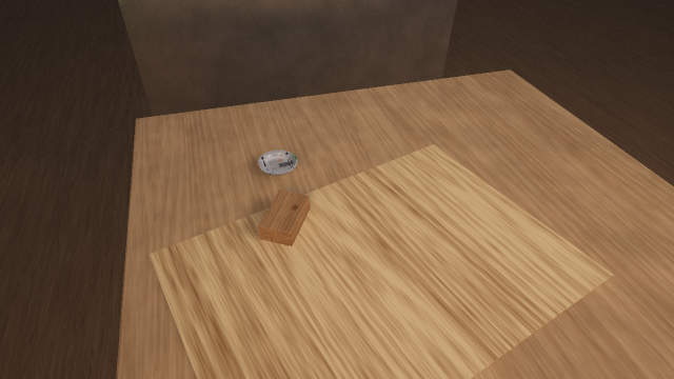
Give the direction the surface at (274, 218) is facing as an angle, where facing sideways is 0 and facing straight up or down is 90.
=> 90 degrees.
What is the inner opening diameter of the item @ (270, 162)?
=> 4.6 centimeters.
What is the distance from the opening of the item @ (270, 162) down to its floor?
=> 0.7 centimeters.
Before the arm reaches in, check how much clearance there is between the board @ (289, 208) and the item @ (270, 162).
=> 4.3 centimeters.
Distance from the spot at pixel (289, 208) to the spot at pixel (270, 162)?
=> 11.3 centimeters.
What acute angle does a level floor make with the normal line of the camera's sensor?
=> 41 degrees.
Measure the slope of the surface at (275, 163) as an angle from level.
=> 2 degrees.
